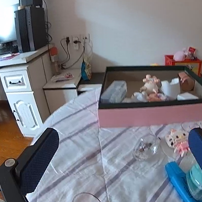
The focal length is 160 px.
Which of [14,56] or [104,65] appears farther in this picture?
[104,65]

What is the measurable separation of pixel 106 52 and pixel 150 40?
0.43m

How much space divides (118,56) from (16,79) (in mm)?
938

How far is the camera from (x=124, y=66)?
0.50 metres

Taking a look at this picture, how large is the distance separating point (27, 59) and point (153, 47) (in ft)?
3.63

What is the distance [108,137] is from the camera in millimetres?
302

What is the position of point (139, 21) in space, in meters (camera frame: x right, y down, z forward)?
(0.342, -0.724, 1.258)

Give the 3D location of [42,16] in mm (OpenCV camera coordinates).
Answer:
(-551, -720, 1176)

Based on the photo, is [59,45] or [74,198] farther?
[59,45]

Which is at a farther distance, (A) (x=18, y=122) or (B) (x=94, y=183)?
(A) (x=18, y=122)

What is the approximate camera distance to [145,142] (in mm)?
277

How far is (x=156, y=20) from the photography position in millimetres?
1237

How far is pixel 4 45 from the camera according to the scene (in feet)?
4.49

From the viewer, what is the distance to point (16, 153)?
3.826 feet

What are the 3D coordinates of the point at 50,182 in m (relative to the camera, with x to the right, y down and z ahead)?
(-0.083, 0.129, 0.215)

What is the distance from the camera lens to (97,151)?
0.27 meters

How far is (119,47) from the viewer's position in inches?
55.09

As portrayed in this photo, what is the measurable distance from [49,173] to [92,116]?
17.3cm

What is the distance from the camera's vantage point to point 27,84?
3.468 ft

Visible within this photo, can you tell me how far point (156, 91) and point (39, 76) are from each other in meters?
1.03

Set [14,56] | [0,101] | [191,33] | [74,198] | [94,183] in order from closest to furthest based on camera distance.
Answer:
[74,198], [94,183], [14,56], [191,33], [0,101]

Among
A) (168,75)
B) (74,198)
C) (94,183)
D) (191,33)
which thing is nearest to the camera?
(74,198)

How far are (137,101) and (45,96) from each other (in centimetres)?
109.5
